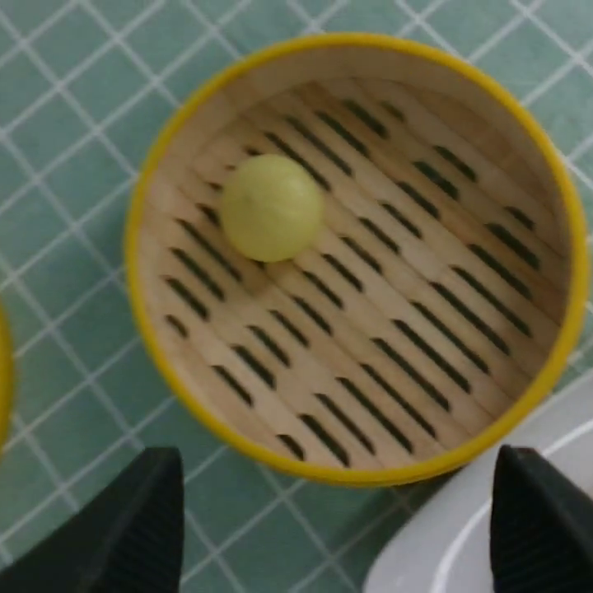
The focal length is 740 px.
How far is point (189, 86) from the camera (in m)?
0.467
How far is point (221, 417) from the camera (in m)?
0.381
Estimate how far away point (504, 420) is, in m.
0.331
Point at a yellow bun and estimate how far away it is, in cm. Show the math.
Location: (272, 207)
Opposite edges: (235, 169), (305, 250)
Size in the image = √((305 − 235)² + (250 − 169)²) = 107 px
Actual size ≈ 5.5 cm
Distance = focal length × actual size / size in the image = 740 × 5.5 / 107 = 38.0 cm
